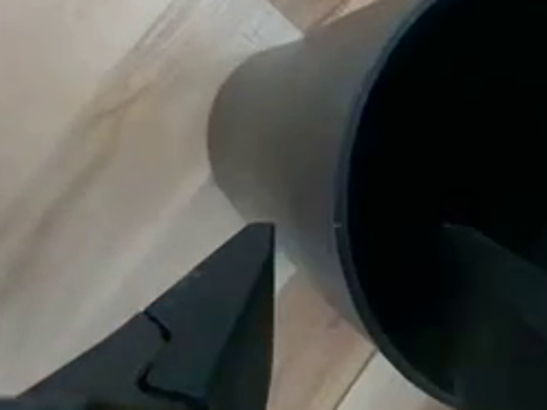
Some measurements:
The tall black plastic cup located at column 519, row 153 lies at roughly 0.16 m from the camera.
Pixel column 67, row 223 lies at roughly 0.22 m from the camera.
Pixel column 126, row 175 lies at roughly 0.22 m from the camera.
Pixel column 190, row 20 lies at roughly 0.22 m from the camera.
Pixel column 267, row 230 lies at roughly 0.10 m from the camera.
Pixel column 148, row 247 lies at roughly 0.23 m from the camera.
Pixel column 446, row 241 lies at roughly 0.10 m from the camera.
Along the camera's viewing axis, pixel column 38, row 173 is 0.21 m out.
